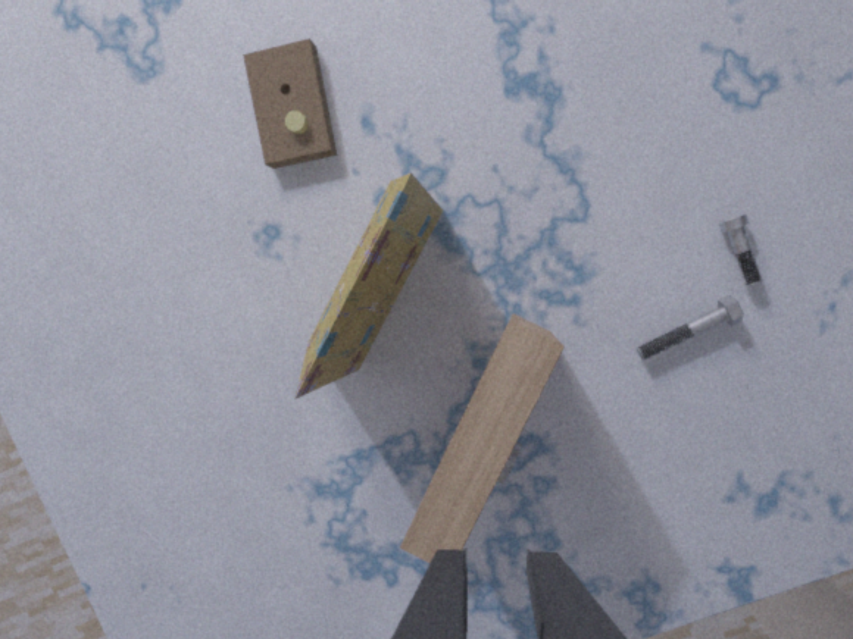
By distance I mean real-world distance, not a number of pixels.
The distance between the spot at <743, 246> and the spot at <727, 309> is 1.5 inches.
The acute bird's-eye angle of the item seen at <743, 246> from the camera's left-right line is 69°.
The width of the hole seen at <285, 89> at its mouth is 0.3 inches.
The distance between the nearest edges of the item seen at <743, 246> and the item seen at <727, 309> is 0.4 inches.
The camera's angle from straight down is 9°.
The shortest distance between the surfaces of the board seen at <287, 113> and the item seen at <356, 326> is 1.5 inches.
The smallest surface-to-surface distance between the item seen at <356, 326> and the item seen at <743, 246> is 6.5 inches.
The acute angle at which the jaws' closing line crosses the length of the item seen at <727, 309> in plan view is 29°.
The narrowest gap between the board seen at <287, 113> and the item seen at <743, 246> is 9.4 inches.
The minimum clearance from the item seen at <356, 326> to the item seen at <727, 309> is 5.7 inches.
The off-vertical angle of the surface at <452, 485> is 90°.
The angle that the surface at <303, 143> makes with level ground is 0°.
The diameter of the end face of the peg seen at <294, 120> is 0.5 inches.
